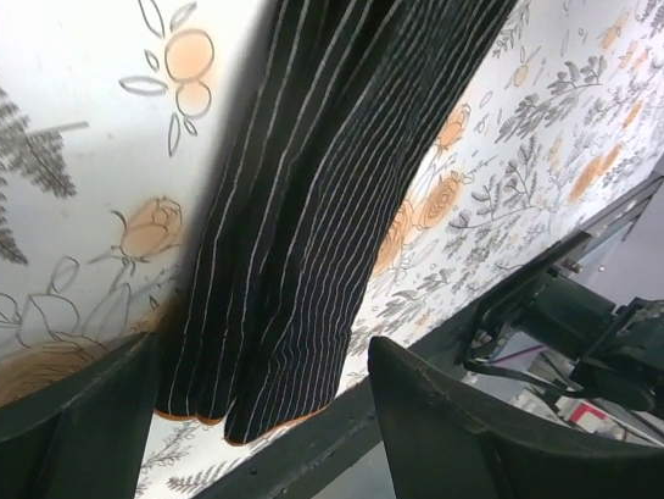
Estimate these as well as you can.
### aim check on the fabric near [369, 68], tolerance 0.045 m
nope

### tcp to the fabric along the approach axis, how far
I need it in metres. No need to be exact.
0.05 m

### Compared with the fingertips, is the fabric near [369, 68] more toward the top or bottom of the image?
top

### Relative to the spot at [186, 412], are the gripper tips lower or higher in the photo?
higher

